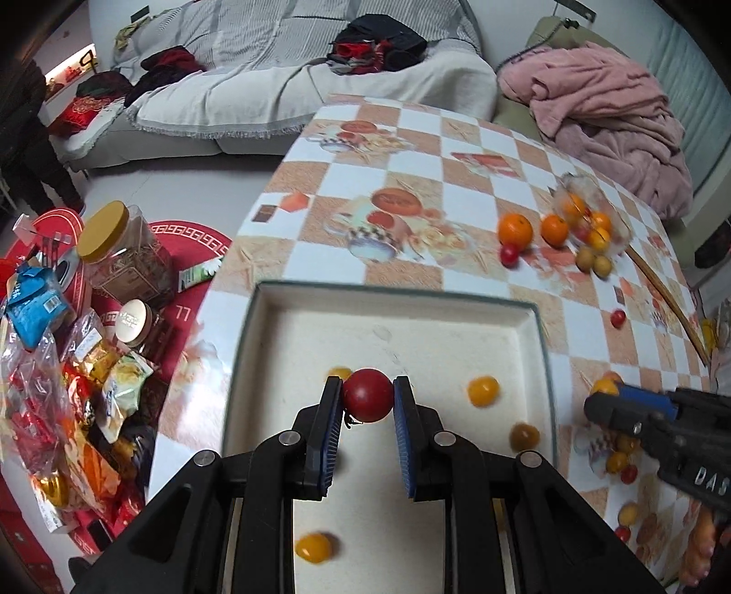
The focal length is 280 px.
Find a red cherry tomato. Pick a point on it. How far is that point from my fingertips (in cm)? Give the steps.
Where the fingertips would meet: pixel (367, 385), depth: about 13.1 cm
Red cherry tomato: pixel (366, 390), depth: about 11.1 cm
Forward = object depth - fingertip depth = 11.1 - 13.1 = -2.0 cm
Right of the fingertips: about 0.0 cm
Down from the fingertips: about -0.3 cm
Straight-line distance = sqrt(forward^2 + right^2 + down^2) = sqrt((-2.0)^2 + 0.0^2 + (-0.3)^2) = 2.0 cm
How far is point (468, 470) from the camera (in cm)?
6.4
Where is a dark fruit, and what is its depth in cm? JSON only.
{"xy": [508, 252], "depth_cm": 23.8}
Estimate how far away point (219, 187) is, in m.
1.050
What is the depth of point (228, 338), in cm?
19.7
